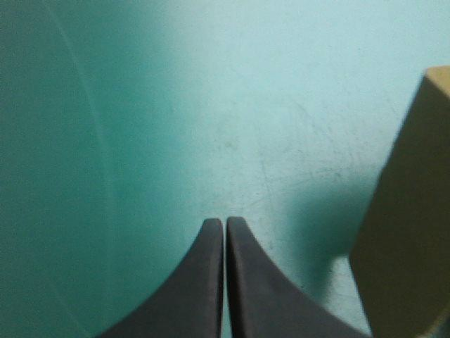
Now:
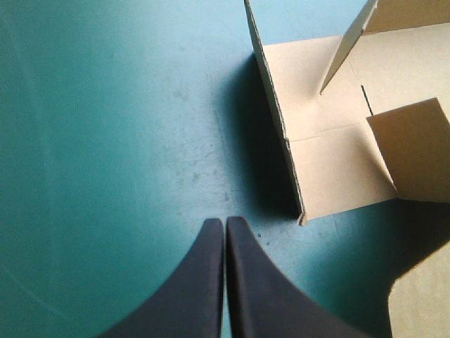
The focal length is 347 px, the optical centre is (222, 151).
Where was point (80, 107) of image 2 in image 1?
[141, 156]
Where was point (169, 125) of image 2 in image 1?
[220, 174]
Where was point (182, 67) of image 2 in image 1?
[233, 121]
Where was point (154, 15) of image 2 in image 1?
[209, 74]
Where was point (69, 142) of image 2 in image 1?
[130, 188]
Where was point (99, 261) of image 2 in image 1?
hidden
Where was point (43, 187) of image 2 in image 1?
[105, 229]
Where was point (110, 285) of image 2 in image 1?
hidden
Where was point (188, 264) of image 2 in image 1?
on the gripper
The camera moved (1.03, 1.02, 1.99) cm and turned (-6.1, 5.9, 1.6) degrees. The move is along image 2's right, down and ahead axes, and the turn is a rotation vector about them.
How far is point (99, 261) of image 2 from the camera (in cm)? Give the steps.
Same point in image 1: hidden, so can't triangulate
Estimated depth ≈ 27.5 cm
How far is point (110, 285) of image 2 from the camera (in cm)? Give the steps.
Same point in image 1: hidden, so can't triangulate
Estimated depth ≈ 27.3 cm
